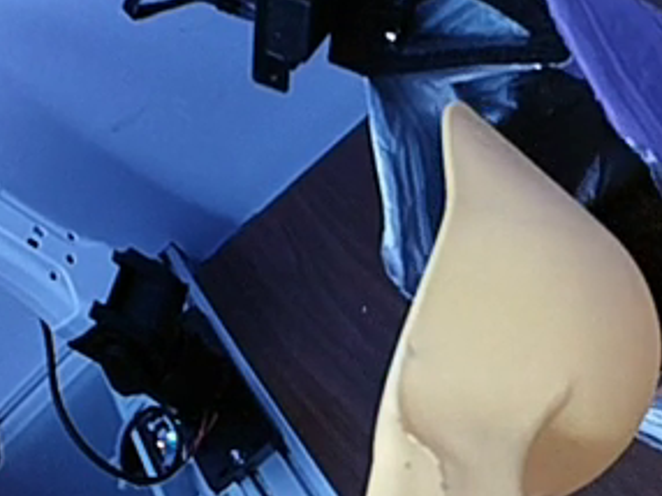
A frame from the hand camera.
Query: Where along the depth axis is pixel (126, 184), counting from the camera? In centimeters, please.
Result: The depth is 76.8 cm.
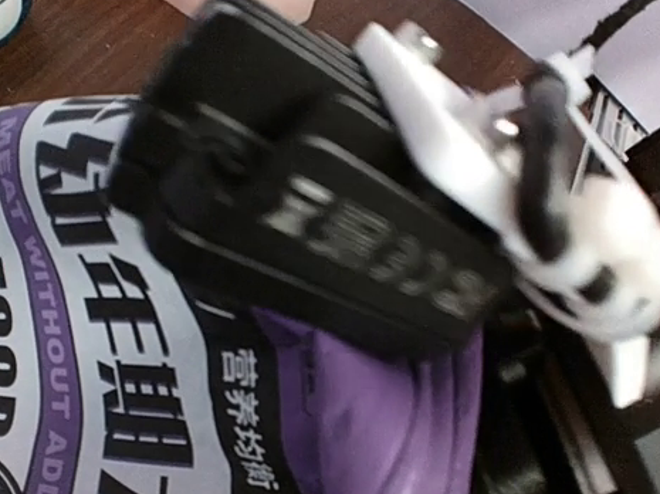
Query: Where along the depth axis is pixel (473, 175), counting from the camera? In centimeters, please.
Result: The depth is 4.0 cm.
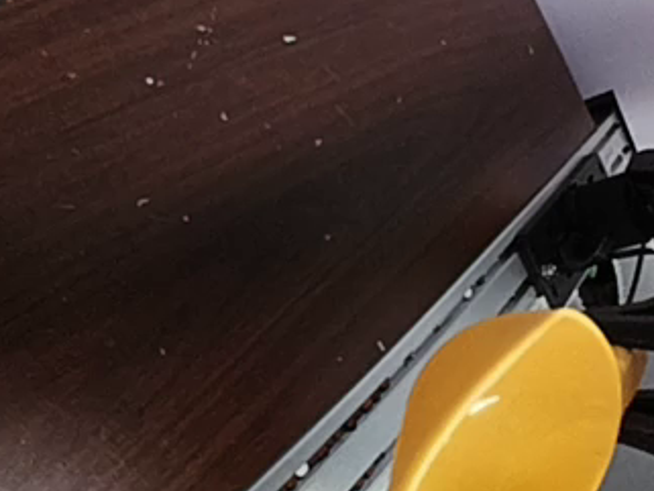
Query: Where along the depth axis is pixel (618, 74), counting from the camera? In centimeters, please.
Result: The depth is 68.9 cm.
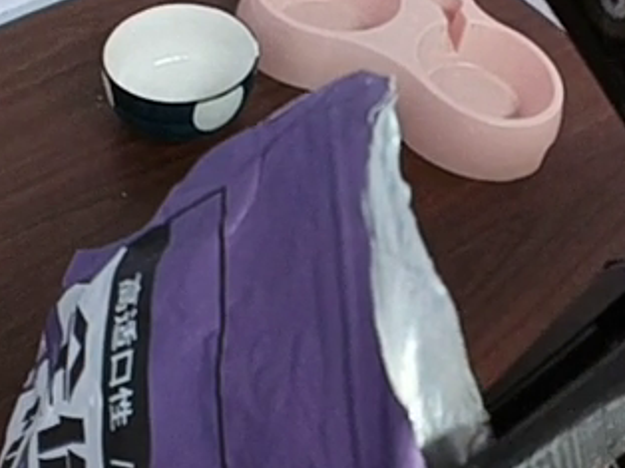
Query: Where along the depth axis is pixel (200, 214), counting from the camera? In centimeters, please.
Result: The depth is 15.6 cm.
